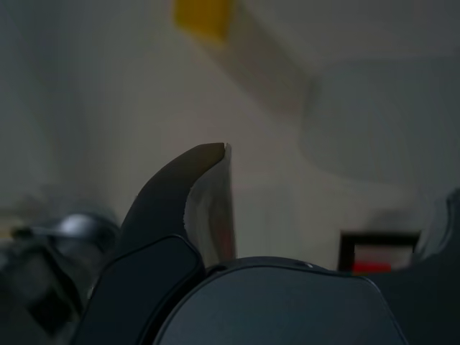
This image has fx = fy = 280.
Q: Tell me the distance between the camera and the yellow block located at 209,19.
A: 0.234 m
